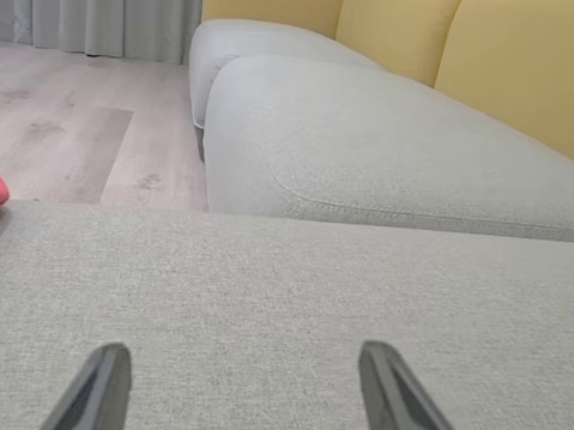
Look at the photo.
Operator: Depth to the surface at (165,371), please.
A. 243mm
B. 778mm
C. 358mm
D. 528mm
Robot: A
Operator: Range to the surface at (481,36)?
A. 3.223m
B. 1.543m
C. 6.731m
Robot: B
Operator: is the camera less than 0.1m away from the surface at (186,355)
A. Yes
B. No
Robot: B
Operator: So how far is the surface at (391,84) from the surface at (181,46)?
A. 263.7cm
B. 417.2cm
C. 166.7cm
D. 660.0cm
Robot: A
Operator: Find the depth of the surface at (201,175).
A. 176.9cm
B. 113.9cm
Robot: A
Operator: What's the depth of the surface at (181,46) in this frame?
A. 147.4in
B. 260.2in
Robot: A
